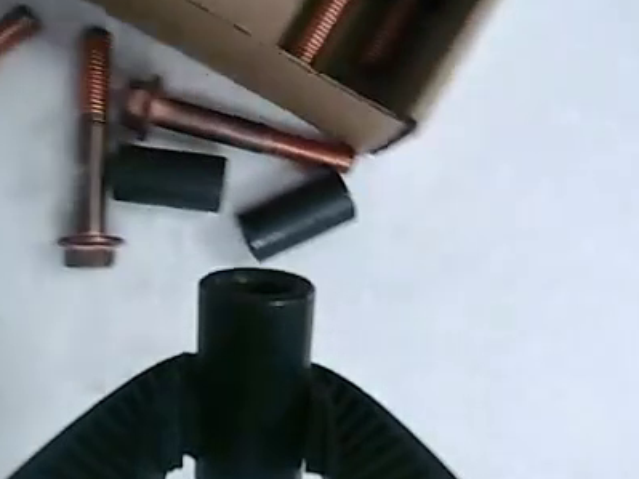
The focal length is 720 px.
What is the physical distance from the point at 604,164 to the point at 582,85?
28 mm

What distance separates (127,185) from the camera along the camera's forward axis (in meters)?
0.214

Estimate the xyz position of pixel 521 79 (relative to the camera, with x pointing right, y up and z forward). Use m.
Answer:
(0.067, 0.053, 0.251)

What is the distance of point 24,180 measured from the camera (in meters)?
0.225

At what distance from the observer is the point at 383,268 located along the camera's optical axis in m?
0.240

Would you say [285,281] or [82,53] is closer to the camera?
[285,281]

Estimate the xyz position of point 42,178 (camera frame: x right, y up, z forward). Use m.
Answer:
(-0.088, 0.019, 0.226)

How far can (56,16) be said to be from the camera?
229mm

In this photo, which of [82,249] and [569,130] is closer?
[82,249]

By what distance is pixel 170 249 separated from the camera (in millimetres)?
230

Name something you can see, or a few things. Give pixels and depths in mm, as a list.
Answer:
- upright black sleeve (252, 358): 119 mm

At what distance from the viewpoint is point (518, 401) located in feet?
0.806

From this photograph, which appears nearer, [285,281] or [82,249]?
[285,281]

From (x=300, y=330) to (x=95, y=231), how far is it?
4.63 inches

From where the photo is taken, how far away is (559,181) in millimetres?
251

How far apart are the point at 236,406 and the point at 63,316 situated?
0.124 metres

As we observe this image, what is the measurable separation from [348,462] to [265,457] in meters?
0.024

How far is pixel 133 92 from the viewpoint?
21.7cm
